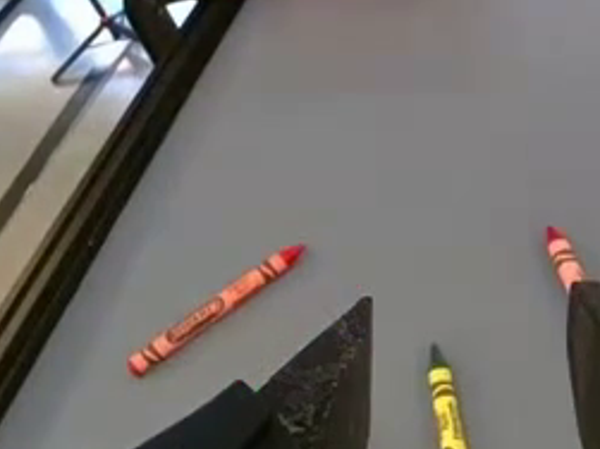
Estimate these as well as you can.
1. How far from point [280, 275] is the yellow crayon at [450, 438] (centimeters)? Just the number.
12
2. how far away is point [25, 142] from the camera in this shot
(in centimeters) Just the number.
215
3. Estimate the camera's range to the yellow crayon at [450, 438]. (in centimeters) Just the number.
27
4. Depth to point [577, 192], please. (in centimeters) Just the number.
32
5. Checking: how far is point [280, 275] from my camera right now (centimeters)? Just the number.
35
